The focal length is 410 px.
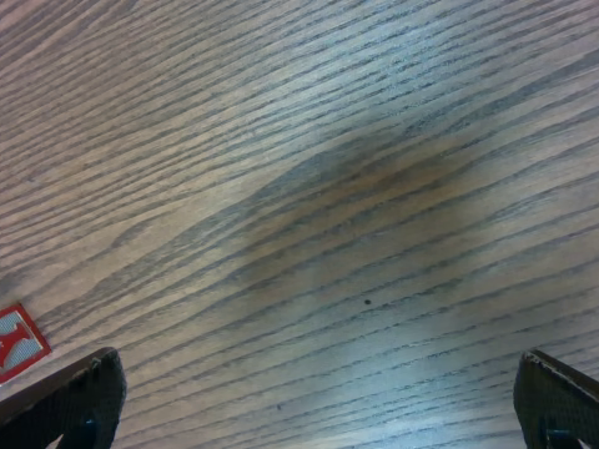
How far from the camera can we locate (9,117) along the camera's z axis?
18.3 cm

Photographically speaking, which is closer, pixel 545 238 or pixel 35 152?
pixel 545 238

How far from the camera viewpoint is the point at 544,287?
0.150 metres

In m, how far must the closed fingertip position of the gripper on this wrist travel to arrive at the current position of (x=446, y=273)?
0.083

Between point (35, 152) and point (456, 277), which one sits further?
point (35, 152)

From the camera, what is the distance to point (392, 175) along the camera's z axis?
0.504 feet

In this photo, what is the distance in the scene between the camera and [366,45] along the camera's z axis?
0.146m

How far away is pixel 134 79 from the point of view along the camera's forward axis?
6.59 inches

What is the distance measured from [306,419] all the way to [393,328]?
0.060 metres

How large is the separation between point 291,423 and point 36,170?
0.162m

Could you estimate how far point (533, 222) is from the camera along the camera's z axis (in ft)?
0.479

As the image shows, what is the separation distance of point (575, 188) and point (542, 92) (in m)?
0.037

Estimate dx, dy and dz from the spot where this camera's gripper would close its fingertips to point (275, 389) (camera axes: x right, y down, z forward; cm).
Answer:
(-1.5, 4.0, 8.8)

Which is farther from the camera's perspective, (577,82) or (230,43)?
(230,43)

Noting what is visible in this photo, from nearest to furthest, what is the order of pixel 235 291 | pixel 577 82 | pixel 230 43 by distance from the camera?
pixel 577 82 < pixel 230 43 < pixel 235 291

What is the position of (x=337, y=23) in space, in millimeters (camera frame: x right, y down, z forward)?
(14, -74, 147)

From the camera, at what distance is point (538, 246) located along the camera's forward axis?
14.7 cm

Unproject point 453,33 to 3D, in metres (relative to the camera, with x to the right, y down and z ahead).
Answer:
(0.055, -0.068, 0.140)

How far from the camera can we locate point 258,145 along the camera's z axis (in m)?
0.162

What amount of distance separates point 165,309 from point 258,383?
54 millimetres

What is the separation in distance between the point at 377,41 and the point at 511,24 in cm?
4.6

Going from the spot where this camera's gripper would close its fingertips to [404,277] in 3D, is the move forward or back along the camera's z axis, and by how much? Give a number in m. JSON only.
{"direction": "forward", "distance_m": 0.065}

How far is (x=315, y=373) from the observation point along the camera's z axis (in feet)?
0.580

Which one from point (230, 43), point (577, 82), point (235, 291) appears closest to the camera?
point (577, 82)

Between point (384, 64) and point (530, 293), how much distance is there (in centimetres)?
10.3

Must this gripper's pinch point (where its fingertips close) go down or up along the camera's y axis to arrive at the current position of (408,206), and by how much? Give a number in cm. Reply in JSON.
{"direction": "up", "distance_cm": 4.1}

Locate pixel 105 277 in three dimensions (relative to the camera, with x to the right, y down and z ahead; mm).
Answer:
(-89, 24, 189)
